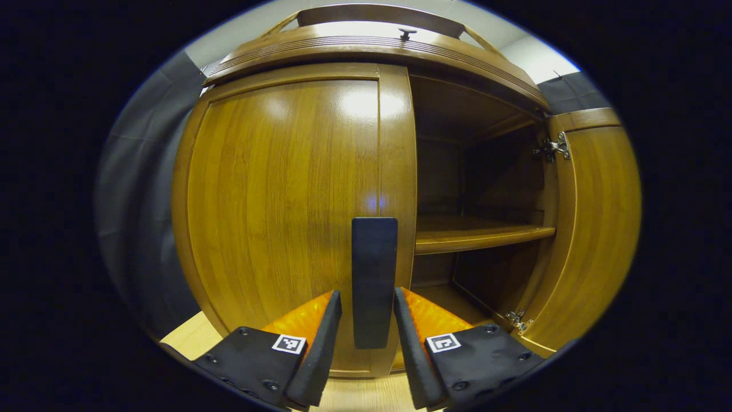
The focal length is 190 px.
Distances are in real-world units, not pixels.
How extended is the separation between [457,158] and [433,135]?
115mm

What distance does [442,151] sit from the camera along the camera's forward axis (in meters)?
0.460

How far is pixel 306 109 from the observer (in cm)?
14.4

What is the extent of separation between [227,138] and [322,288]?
0.201 meters

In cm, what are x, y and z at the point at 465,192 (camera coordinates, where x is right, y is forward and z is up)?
(29.0, 47.3, 5.3)

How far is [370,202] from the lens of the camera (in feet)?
0.524

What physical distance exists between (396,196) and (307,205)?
7.8 cm

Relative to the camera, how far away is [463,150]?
46.2cm

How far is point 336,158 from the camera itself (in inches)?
6.01

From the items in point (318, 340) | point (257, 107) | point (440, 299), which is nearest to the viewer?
point (318, 340)

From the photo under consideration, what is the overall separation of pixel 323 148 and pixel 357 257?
0.351ft

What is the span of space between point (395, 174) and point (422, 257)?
0.441 meters

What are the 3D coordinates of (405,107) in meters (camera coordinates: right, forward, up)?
(0.040, 0.152, 0.113)

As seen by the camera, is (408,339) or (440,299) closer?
(408,339)

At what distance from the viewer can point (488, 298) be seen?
328 mm

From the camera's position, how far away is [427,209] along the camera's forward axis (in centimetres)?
48.4

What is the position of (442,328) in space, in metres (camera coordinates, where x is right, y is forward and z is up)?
(0.043, 0.074, -0.075)

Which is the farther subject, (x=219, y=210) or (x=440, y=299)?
(x=440, y=299)

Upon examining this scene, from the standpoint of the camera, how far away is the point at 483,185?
39.3cm

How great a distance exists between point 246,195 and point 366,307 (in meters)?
0.156

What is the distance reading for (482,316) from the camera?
30.3cm

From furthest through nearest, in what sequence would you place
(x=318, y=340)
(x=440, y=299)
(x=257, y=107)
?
(x=440, y=299) → (x=257, y=107) → (x=318, y=340)

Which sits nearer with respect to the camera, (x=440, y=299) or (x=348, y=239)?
(x=348, y=239)
